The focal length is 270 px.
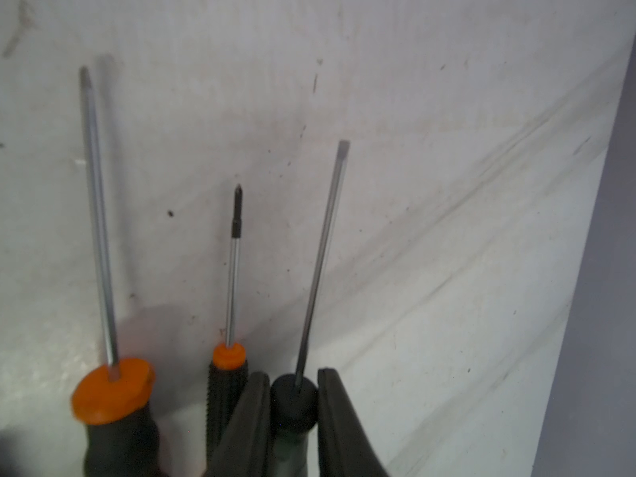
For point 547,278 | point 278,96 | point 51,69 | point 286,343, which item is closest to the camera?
point 51,69

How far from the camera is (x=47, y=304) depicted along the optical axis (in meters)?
0.066

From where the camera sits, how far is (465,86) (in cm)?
11.7

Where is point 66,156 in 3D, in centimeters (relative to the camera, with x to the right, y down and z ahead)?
(-6.3, -1.9, 6.1)

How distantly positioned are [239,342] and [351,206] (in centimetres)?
6.3

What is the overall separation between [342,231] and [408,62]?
63mm

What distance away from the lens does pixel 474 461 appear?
20.2 centimetres

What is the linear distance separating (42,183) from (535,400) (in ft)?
1.022

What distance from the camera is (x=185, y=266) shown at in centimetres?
8.0

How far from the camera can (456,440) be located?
18.3 centimetres

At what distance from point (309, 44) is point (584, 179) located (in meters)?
0.191

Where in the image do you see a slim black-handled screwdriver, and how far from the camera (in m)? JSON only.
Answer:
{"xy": [293, 407], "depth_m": 0.077}

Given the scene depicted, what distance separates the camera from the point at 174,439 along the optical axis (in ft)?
0.304

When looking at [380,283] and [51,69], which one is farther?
[380,283]

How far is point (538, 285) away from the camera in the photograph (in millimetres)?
183

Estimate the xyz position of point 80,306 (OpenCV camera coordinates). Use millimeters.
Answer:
(-67, 18, 69)

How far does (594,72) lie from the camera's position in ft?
0.513

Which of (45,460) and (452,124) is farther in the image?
(452,124)
